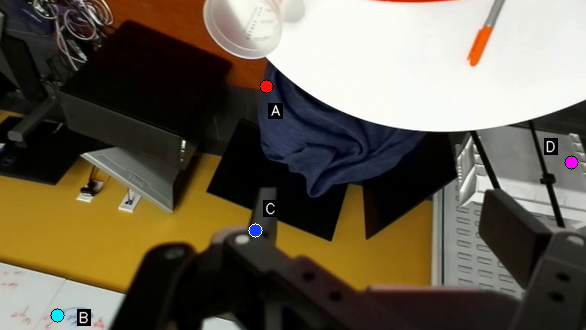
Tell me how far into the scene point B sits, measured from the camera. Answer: 1.61 meters.
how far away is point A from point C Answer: 0.66 meters.
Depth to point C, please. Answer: 0.13 meters.
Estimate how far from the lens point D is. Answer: 1.43 meters.
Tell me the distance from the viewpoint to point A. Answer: 0.76 meters.
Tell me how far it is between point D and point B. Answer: 2.14 meters.
